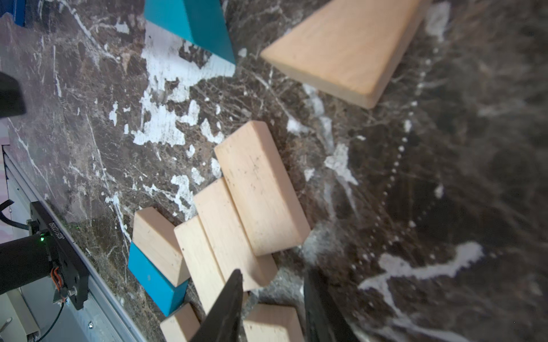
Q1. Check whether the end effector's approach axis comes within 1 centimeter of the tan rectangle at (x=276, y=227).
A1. no

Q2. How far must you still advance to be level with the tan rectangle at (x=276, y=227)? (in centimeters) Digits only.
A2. 0.9

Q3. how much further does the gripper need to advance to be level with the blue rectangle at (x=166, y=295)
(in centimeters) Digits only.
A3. 3.0

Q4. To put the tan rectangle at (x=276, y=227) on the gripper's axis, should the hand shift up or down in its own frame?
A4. up

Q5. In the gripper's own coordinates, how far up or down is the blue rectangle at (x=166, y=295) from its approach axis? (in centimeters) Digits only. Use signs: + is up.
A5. -5.9

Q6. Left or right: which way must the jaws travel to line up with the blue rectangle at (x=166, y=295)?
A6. left

